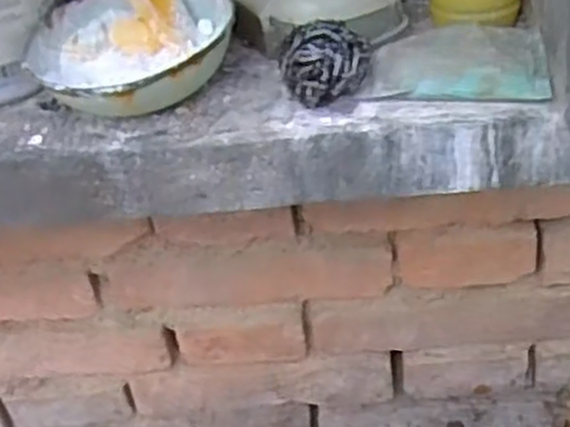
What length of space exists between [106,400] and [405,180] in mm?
434

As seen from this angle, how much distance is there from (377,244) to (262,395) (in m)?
0.203

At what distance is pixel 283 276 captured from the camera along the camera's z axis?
693 millimetres

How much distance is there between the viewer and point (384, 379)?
755 millimetres

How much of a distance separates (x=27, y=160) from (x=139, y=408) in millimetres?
374

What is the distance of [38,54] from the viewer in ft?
1.674

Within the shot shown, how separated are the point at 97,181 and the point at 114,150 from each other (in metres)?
0.023

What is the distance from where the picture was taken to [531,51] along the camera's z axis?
479mm

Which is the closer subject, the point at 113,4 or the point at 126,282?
the point at 113,4

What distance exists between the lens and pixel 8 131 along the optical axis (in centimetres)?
50.3

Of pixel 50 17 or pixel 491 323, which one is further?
pixel 491 323

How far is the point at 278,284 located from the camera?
69.7 centimetres

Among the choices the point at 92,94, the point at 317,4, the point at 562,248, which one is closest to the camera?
the point at 92,94

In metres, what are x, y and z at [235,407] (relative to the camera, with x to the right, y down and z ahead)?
(-0.046, 0.183, 0.783)

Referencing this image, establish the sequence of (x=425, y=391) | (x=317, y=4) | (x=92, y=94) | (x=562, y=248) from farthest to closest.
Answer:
(x=425, y=391) > (x=562, y=248) > (x=317, y=4) > (x=92, y=94)

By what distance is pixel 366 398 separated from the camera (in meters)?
0.764

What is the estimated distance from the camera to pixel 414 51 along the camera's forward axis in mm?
492

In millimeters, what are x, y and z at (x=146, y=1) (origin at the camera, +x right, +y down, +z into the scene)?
(-87, -134, 527)

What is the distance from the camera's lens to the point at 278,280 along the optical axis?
0.696 meters

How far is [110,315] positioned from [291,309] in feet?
0.510

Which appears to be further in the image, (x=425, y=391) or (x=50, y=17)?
(x=425, y=391)

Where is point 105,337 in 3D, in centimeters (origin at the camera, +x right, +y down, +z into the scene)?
(-15.6, 10.8, 73.3)

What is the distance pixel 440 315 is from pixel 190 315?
21.6 centimetres
